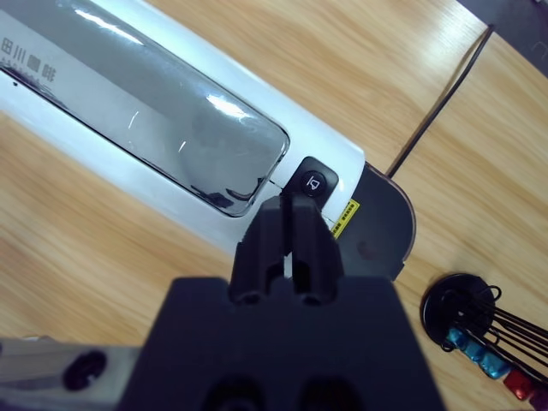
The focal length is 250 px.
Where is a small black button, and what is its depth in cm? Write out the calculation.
Position in the image: (312, 180)
Opposite edges: (300, 183), (325, 183)
Apparent size = 325 - 300 = 25 px
Physical size ≈ 1.2 cm
Depth = focal length * physical size / apparent size = 250 * 1.2 / 25 = 12.0 cm
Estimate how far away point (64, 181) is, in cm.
32.4
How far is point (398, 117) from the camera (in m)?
0.343
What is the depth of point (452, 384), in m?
0.376
